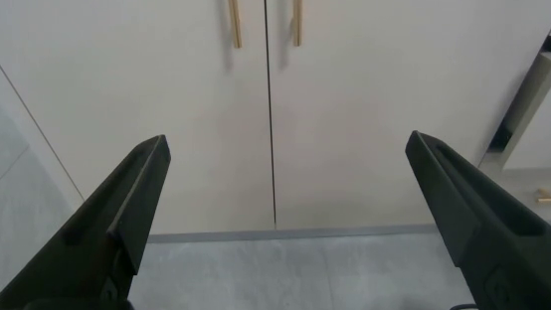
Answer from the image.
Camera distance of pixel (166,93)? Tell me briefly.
Roughly 19.6 inches from the viewpoint.
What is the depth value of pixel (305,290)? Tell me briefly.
Around 28.9 inches.
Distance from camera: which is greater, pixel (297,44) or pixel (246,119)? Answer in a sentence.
I think pixel (246,119).
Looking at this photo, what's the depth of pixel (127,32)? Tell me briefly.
Roughly 17.1 inches from the viewpoint.
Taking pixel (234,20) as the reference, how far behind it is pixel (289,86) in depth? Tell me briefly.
By about 3.7 inches.
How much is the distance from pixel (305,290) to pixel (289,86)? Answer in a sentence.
The distance is about 18.7 inches.
